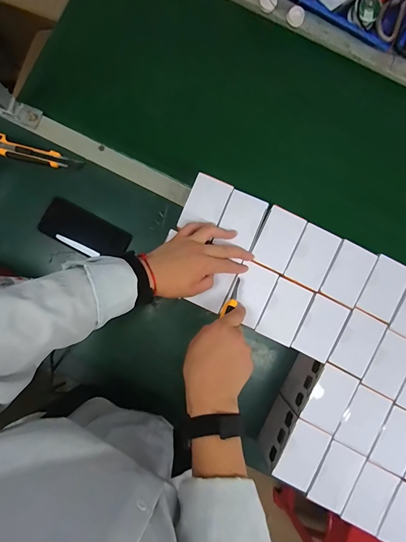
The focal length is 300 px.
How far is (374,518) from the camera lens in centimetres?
48.5

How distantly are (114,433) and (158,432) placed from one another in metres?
0.078

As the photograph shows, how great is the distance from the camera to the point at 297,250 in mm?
497

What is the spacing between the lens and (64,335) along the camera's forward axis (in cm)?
34.4

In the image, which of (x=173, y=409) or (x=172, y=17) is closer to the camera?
(x=173, y=409)

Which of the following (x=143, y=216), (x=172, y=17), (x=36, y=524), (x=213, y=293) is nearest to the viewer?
(x=36, y=524)

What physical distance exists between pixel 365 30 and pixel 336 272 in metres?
0.508

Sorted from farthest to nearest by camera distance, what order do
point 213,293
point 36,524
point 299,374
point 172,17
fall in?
point 172,17 → point 299,374 → point 213,293 → point 36,524

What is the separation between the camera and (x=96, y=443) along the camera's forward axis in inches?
13.82

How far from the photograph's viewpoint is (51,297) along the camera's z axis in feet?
1.088

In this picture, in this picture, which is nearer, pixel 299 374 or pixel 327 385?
pixel 327 385

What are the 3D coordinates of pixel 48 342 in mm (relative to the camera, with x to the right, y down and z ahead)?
(-167, 77, 329)

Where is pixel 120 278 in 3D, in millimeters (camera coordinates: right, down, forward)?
(-103, 10, 379)

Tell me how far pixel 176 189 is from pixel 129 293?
0.300 m

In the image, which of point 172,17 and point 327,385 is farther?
point 172,17

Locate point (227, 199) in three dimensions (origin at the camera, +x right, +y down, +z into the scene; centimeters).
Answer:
(4.0, -11.7, 50.0)

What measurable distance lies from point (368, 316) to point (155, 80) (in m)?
0.741

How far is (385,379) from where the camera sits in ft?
1.613

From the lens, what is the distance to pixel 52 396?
1.900ft

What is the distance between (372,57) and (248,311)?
592 millimetres

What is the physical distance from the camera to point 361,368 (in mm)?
492

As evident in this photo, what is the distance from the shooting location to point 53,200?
0.583 meters

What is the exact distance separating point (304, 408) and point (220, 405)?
0.697 ft
